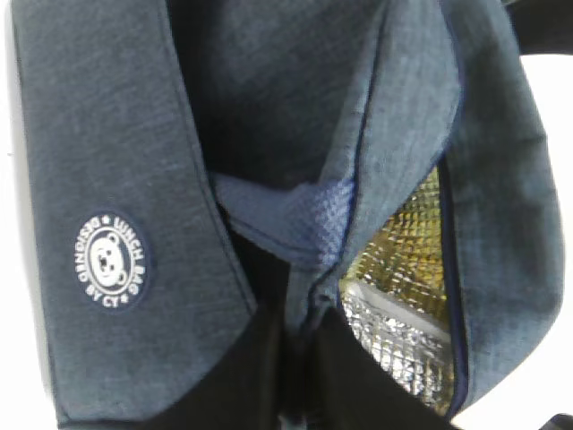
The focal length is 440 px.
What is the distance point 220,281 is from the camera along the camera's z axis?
0.127 m

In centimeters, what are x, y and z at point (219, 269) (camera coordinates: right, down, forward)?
(-1.9, 2.0, 12.7)

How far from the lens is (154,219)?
0.453 feet

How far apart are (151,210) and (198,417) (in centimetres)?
8.5

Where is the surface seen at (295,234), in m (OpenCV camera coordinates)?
(0.002, 0.008, 0.102)

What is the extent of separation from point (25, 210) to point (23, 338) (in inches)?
2.52

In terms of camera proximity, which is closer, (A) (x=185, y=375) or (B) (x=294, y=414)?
(B) (x=294, y=414)

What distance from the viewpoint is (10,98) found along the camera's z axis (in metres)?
0.238

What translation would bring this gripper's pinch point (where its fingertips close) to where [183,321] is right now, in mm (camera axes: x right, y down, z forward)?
(-33, 1, 12)

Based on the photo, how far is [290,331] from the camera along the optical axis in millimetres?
102

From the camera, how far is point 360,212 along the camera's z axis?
105mm

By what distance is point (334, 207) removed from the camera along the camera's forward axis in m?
0.101

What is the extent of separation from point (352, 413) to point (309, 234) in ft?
0.132

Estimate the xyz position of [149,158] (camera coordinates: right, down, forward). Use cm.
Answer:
(-4.3, -1.3, 13.9)

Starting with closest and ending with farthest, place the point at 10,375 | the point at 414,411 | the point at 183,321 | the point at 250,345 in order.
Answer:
the point at 414,411, the point at 250,345, the point at 183,321, the point at 10,375

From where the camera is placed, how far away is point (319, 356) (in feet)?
0.297

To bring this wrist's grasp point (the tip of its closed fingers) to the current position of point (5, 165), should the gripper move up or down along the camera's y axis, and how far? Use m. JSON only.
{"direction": "up", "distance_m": 0.053}

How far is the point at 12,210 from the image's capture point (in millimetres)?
227

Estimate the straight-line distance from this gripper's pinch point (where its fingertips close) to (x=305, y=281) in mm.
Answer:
26

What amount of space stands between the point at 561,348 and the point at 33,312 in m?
0.438

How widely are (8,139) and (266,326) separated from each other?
20.6 centimetres

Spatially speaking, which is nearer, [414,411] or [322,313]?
[414,411]

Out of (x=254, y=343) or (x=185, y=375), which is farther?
(x=185, y=375)

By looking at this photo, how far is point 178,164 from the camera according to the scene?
0.134 m

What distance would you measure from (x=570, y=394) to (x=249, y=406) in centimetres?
45.6

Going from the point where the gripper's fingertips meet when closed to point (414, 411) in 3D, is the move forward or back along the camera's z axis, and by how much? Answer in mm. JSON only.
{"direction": "back", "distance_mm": 52}

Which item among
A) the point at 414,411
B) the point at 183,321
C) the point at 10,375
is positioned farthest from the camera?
the point at 10,375
